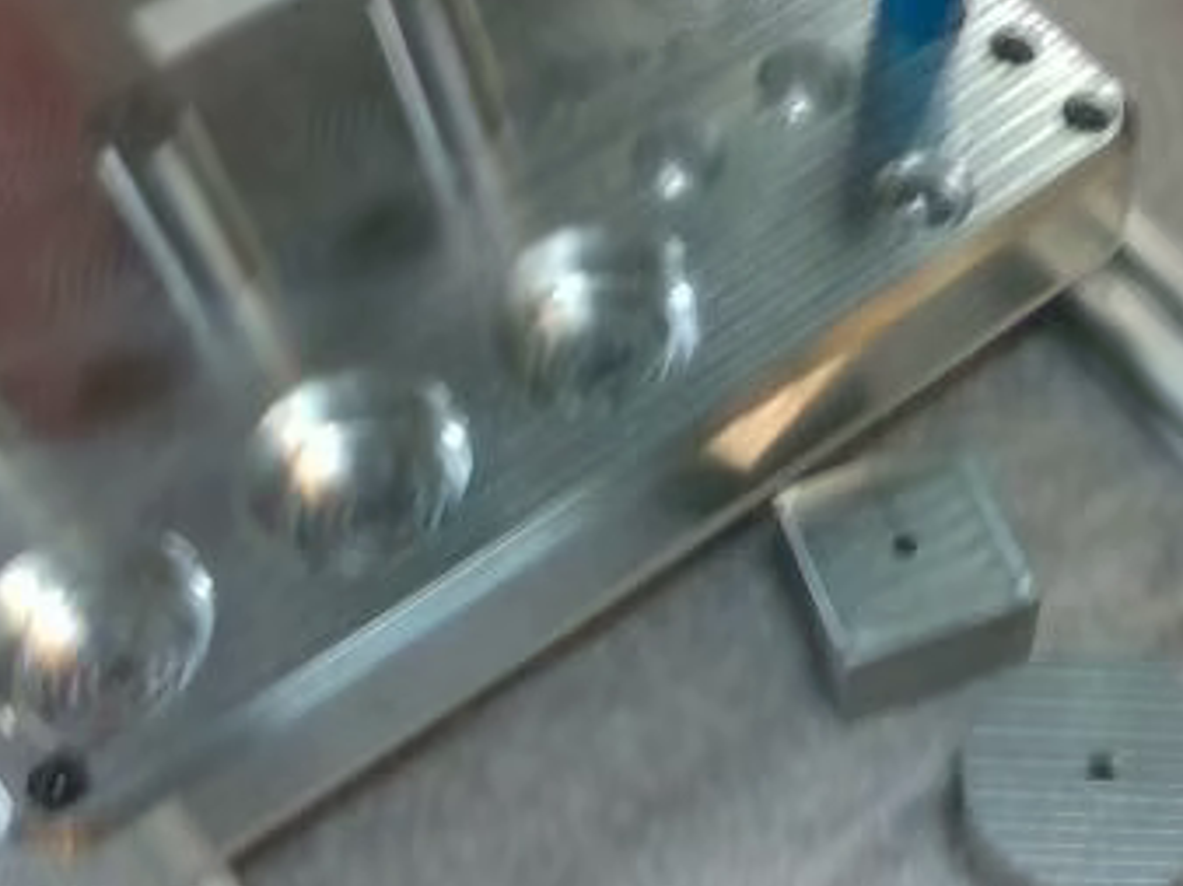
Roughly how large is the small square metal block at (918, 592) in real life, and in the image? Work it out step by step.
Real size ≈ 4.5 cm
Opposite edges: (881, 464), (946, 689)
Size in the image = √((946 − 881)² + (689 − 464)²) = 234 px
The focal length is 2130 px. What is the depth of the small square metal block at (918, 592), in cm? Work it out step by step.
Depth = focal length × real size / size in the image = 2130 × 4.5 / 234 = 41.0 cm
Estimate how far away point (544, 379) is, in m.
0.390
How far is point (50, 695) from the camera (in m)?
0.362
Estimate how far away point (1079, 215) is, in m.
0.422
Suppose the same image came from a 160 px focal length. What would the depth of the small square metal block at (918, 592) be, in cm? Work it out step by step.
Depth = focal length × real size / size in the image = 160 × 4.5 / 234 = 3.1 cm
